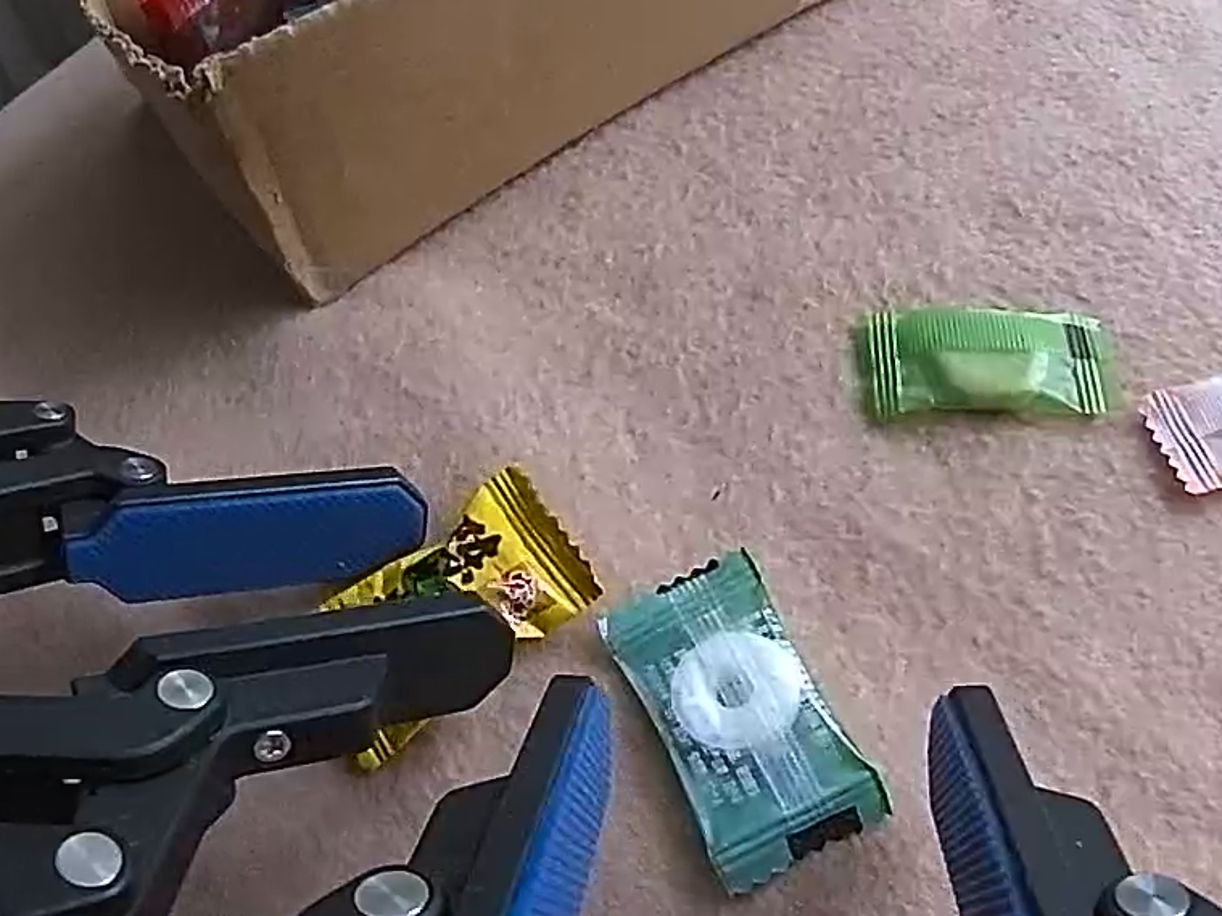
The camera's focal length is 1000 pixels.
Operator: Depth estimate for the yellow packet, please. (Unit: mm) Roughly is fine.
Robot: 154mm
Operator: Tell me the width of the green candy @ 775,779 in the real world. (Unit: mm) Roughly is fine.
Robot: 23mm
